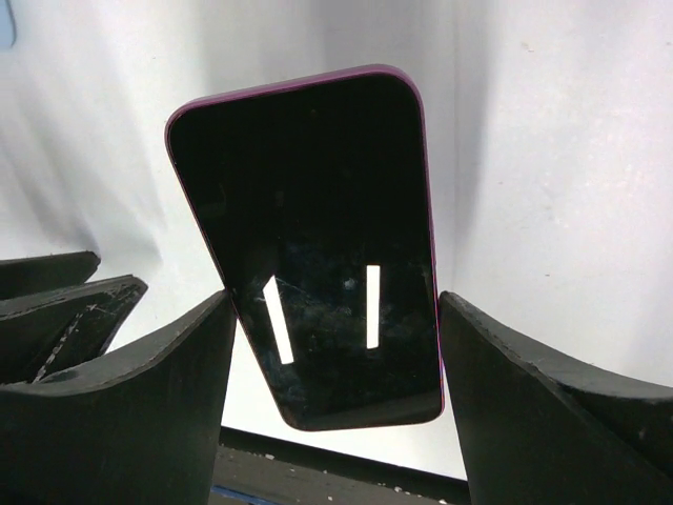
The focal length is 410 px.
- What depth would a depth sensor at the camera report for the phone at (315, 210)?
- Seen from the camera, the phone at (315, 210) lies at a depth of 0.131 meters.
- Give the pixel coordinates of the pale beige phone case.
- I'd need a view that shows the pale beige phone case, and this one doesn't.
